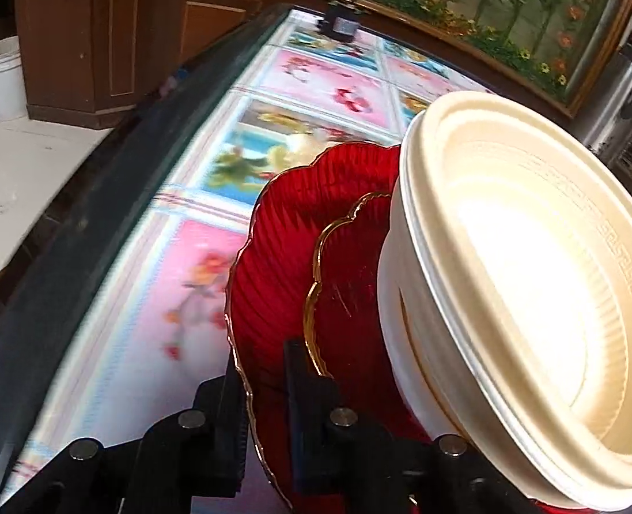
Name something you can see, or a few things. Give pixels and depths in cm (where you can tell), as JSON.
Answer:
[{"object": "steel flask", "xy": [620, 104]}, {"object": "smaller gold-rimmed red plate", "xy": [347, 294], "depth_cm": 13.1}, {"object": "large red plate", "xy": [277, 277]}]

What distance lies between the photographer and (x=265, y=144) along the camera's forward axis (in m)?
0.234

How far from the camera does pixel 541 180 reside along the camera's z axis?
141 mm

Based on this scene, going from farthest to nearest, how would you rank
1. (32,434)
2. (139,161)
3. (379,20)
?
1. (379,20)
2. (139,161)
3. (32,434)

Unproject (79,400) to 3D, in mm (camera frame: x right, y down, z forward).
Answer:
(-85, 54, 102)

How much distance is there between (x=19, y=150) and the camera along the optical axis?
1.045 m

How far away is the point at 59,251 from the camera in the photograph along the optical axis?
13.5cm

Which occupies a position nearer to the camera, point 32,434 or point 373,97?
point 32,434

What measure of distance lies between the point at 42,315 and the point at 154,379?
2.24 inches

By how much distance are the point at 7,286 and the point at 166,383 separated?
0.300 feet

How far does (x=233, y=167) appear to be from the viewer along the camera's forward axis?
0.208 metres

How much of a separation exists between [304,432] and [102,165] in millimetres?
187

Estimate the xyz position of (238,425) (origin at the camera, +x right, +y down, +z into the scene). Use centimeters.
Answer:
(-1.8, 4.0, 7.7)

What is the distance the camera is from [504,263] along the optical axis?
0.453 feet

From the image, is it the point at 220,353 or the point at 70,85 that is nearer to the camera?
the point at 220,353

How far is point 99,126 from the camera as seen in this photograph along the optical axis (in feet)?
4.074

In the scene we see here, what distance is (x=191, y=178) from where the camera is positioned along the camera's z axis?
0.191 m

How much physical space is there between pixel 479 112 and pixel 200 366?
15.0cm
